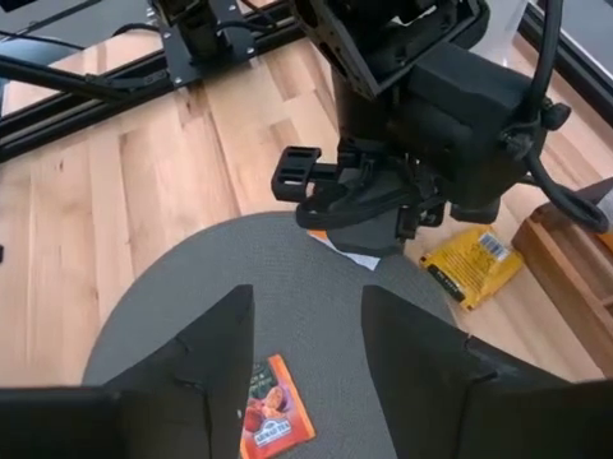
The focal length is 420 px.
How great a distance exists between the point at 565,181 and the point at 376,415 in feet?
0.950

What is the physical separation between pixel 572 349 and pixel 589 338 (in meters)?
0.019

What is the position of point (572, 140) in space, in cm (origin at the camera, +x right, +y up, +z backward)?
(27.0, 9.0, -44.3)

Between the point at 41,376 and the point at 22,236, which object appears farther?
the point at 22,236

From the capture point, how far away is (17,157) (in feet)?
1.901

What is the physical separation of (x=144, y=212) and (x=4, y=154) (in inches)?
10.95

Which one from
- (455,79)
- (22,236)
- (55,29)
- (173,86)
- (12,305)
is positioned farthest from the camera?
(55,29)

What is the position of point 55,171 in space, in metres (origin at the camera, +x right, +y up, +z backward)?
(-0.352, 0.081, -0.551)

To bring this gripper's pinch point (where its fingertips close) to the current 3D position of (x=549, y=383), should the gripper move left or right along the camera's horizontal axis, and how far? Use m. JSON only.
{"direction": "right", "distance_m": 0.034}

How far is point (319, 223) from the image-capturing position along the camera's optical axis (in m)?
0.284

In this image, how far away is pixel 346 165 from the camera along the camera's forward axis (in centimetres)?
30.4

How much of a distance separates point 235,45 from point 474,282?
1.414 feet

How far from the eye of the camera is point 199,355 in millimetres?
65

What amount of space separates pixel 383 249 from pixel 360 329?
126 millimetres

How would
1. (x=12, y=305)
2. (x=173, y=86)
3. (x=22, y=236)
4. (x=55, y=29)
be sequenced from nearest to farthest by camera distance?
(x=12, y=305) → (x=22, y=236) → (x=173, y=86) → (x=55, y=29)

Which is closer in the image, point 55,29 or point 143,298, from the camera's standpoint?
point 143,298

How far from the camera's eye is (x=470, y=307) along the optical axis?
37.8 cm

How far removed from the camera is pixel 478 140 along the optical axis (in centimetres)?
20.7

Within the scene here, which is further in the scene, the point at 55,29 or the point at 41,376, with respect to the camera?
the point at 55,29

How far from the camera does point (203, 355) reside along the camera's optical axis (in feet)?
0.215

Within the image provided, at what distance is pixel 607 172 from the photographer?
0.421 m

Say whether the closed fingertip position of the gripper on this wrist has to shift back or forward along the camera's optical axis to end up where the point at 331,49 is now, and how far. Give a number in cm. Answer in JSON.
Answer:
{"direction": "forward", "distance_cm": 11.5}

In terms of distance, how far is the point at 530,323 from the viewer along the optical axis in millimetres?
369

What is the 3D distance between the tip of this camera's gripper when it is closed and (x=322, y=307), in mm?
297

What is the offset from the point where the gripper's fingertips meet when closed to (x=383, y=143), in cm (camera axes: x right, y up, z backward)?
(4.9, 7.6, -17.1)

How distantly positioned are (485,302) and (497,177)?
191mm

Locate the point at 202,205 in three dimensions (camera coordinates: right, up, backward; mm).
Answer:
(-124, 28, -482)
